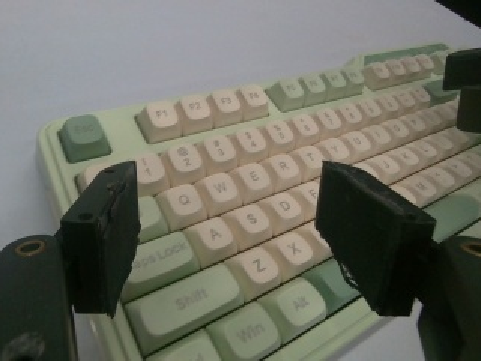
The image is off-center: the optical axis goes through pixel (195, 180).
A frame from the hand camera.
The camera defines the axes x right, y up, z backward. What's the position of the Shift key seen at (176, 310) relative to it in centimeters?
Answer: [-0.6, -4.4, -11.1]
